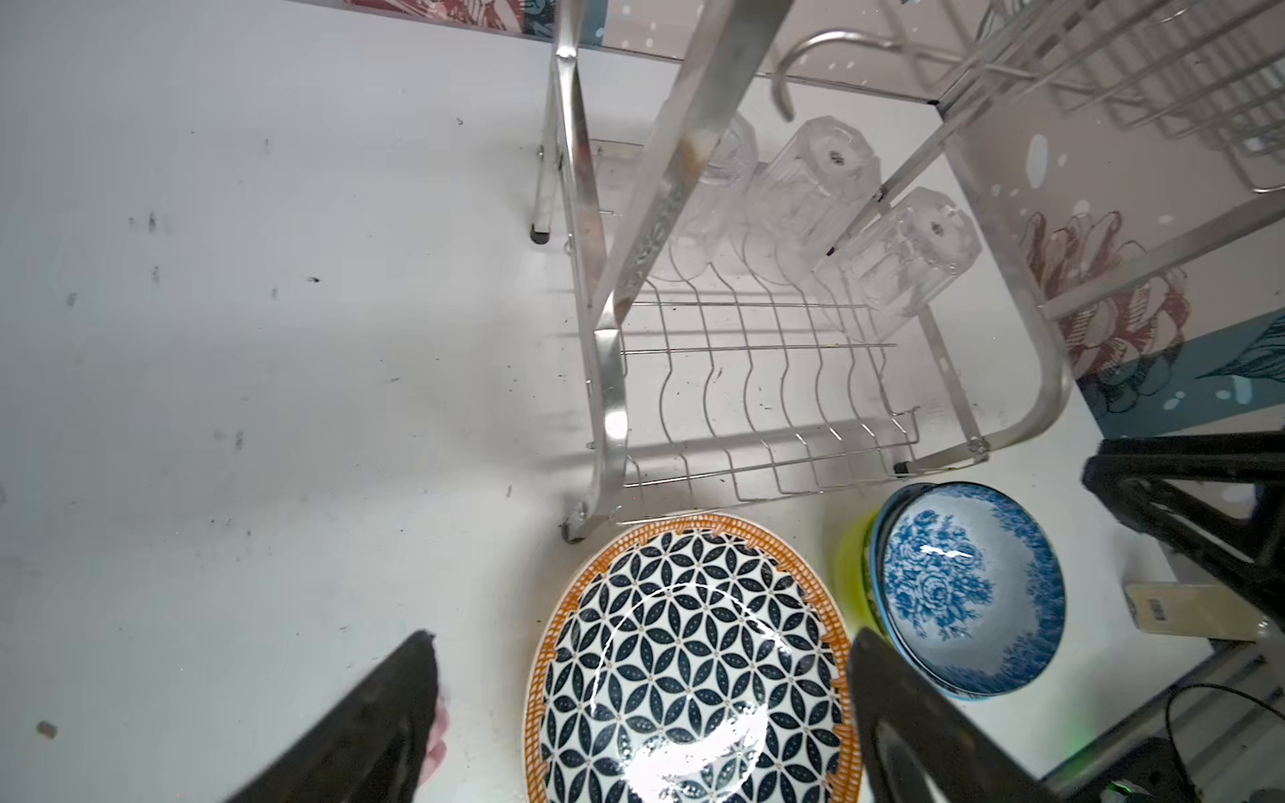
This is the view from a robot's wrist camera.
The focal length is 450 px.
1. If you measured from the camera, would the table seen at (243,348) or the dish rack be closer?
dish rack
2. How wide must the gripper open to fit around the nested blue-floral bowl? [m] Number only.
0.128
3. What's the camera's distance to the nested blue-floral bowl? [m] Number only.
0.324
4. Can you measure the dish rack seen at (608,362) to the nested blue-floral bowl seen at (966,591)? [m] Number only.
0.316
5. Work out how far the geometric plate is from the camera's viewpoint. [m] Number only.
0.284
